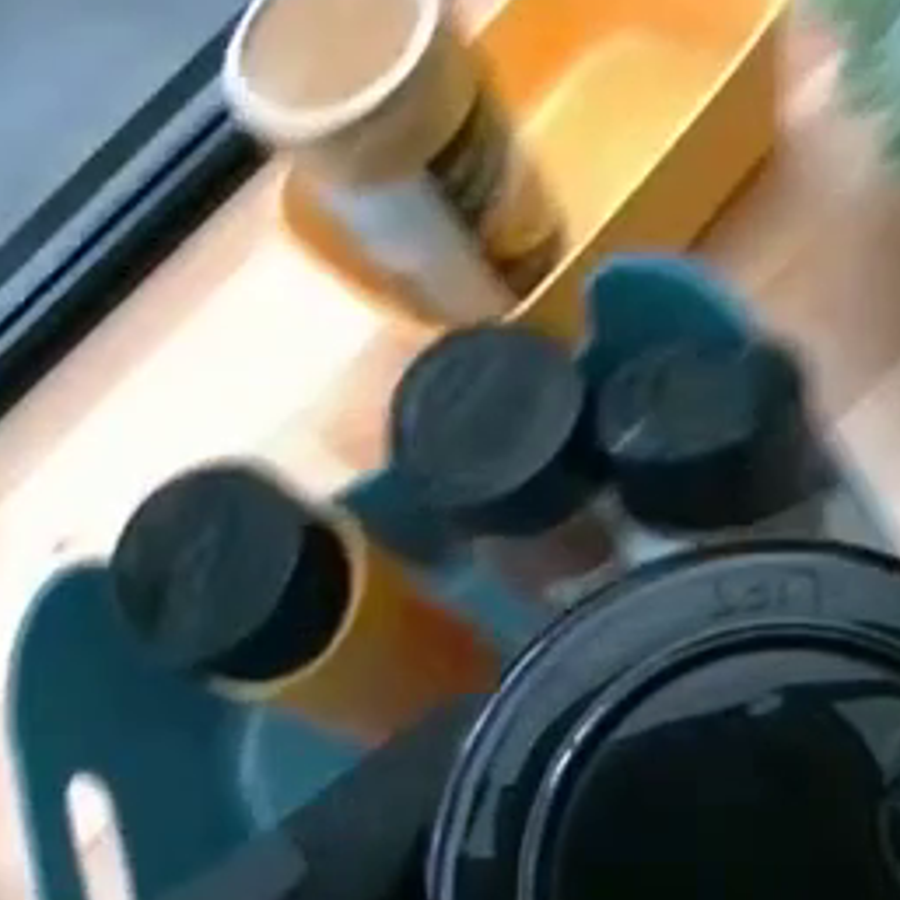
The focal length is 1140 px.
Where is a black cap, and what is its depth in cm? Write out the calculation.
Position in the image: (229, 569)
Endpoints: (140, 509), (321, 653)
Size in pixels = √((321 - 140)² + (653 - 509)²) = 231 px
Real size ≈ 4.9 cm
Depth = focal length · real size / size in pixels = 1140 · 4.9 / 231 = 24.2 cm
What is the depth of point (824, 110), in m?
0.366
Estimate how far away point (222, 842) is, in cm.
32.7
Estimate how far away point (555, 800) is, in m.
0.067
